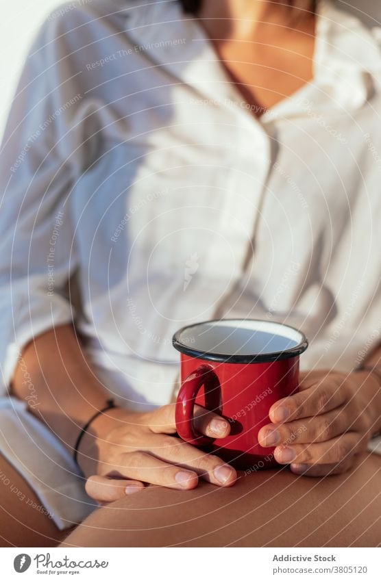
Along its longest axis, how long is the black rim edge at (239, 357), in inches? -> About 3.3 in
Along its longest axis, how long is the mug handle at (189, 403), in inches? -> About 1.9 in
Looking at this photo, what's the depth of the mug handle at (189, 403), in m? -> About 0.525 m
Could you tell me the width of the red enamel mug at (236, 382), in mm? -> About 89 mm
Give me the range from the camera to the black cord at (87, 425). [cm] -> About 66.9 cm
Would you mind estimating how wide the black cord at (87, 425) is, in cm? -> About 0.3 cm
